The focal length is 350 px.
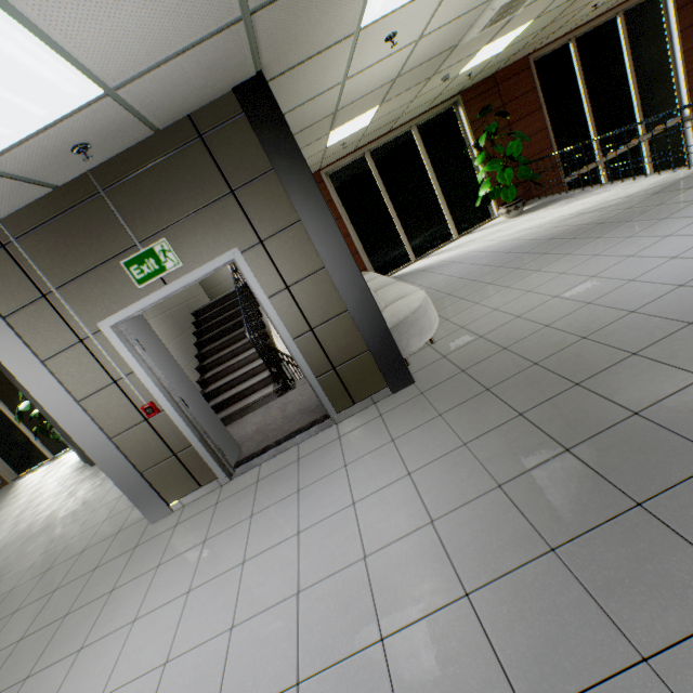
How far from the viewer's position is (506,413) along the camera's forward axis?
9.26 ft

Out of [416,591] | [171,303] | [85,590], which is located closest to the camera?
[416,591]

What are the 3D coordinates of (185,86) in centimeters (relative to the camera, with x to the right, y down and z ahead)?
(-120, -194, 258)

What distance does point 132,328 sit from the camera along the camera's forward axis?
3715 millimetres

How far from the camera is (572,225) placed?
610cm

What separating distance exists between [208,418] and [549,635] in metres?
3.75

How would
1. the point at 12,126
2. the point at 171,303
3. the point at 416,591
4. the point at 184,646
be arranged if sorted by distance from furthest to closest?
the point at 171,303, the point at 184,646, the point at 12,126, the point at 416,591

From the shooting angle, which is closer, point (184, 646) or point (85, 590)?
point (184, 646)

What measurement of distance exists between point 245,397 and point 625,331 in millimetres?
5120

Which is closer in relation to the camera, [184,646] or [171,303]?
[184,646]

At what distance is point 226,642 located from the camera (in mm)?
2221

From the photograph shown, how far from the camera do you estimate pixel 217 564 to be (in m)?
2.89

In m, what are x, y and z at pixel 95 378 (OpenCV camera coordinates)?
(-2.53, 0.32, 3.50)

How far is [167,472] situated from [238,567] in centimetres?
166

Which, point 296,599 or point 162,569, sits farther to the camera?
point 162,569

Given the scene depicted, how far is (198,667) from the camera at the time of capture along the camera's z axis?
7.10 ft

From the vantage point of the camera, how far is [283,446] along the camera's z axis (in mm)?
4125

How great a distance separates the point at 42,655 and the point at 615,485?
4.59 metres

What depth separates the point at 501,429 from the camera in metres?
2.69

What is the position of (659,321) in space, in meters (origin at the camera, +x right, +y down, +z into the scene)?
(2.62, -0.21, 2.90)

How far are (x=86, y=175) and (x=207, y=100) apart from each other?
1245 mm

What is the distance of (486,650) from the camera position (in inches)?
61.6

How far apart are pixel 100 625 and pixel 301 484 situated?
1.99 metres
